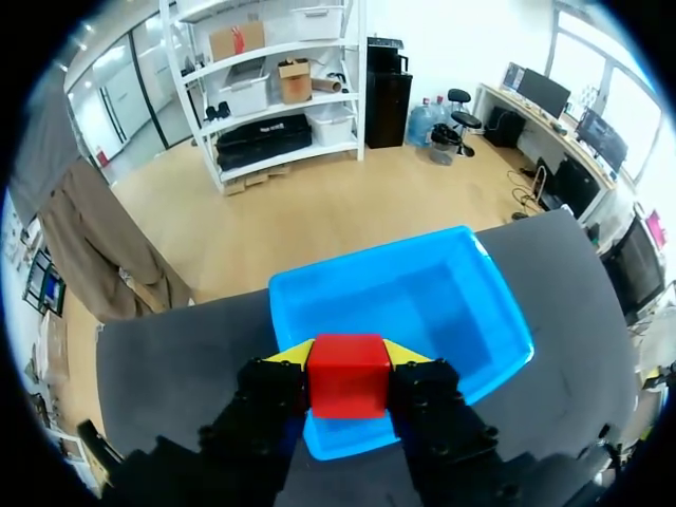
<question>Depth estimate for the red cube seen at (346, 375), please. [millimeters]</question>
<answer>85 millimeters</answer>
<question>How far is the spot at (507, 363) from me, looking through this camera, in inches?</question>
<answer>7.0 inches</answer>
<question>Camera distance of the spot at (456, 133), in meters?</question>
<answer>1.438 meters</answer>
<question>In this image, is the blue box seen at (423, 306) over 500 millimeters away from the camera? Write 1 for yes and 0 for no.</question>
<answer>0</answer>
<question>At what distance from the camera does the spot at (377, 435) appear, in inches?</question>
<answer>5.0 inches</answer>
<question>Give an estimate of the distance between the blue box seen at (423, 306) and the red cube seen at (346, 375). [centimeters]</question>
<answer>18.8 centimeters</answer>
